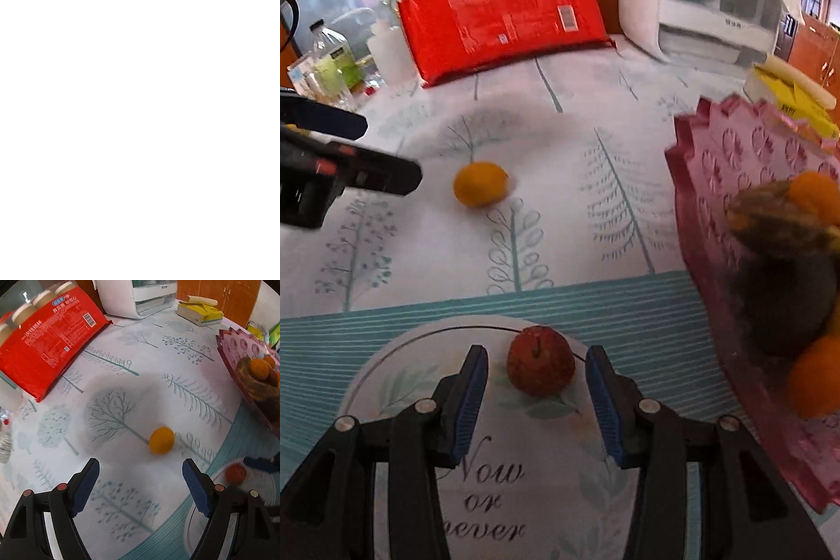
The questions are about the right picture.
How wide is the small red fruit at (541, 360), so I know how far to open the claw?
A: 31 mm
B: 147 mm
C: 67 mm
A
